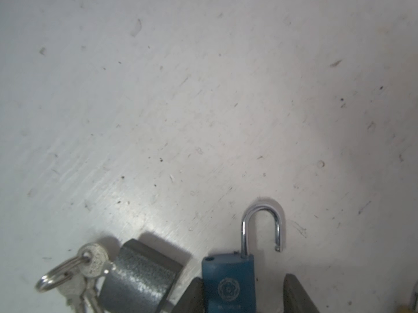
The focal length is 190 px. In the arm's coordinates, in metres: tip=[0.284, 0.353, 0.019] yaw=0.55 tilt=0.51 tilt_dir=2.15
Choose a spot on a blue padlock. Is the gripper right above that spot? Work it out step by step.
Blue padlock: pixel (229, 286)
Going straight down, the gripper lands at: (236, 291)
Offset right in the image ~ -0.003 m
Offset up in the image ~ 0.007 m
Image right, in the arm's axes = (cos(yaw), sin(yaw)) = (cos(0.55), sin(0.55)) = (0.853, 0.523)
Image up, in the arm's axes = (-sin(yaw), cos(yaw)) = (-0.523, 0.853)
Move = offset right * image right + offset up * image up = -0.003 * (0.853, 0.523) + 0.007 * (-0.523, 0.853) = (-0.006, 0.004) m
Target = tip + move = (0.284, 0.353) + (-0.006, 0.004) = (0.278, 0.357) m
Distance to move = sqrt((-0.006)**2 + 0.004**2) = 0.007 m
Lined up (within 0.02 m)? 0.007 < 0.02, so yes
